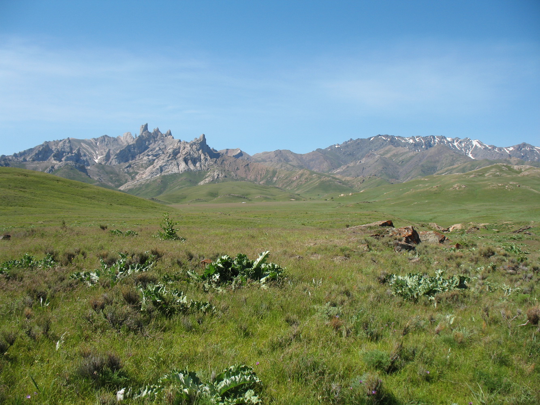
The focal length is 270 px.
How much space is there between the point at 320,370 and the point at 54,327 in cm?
450

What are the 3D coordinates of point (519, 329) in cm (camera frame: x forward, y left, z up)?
(540, -507, -258)

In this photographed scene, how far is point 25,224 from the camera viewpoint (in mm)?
37406

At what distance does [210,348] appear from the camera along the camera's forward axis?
426cm

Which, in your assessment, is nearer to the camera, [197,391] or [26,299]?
[197,391]

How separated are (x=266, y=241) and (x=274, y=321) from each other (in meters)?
13.4

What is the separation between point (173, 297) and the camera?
19.0ft

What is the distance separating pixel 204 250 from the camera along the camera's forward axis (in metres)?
13.5

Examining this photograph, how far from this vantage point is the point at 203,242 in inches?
689

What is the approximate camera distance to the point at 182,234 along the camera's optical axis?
23.3 m

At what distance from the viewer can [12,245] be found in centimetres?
1388

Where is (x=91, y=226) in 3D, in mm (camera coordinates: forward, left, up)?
(30484, 20448, -2712)

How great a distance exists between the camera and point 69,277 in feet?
23.4

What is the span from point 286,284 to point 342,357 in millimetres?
3543

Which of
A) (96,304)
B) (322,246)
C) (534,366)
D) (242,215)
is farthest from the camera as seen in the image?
(242,215)

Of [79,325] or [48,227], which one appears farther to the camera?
[48,227]

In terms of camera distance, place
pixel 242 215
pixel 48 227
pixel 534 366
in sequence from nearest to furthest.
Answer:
pixel 534 366, pixel 48 227, pixel 242 215

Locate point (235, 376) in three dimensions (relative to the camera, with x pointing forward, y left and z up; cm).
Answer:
(337, 43, -221)

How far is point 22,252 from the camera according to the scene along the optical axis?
1127 cm

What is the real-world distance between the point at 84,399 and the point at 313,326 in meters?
3.57

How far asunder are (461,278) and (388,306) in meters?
3.70

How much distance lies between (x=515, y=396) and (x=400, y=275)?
6.61 meters
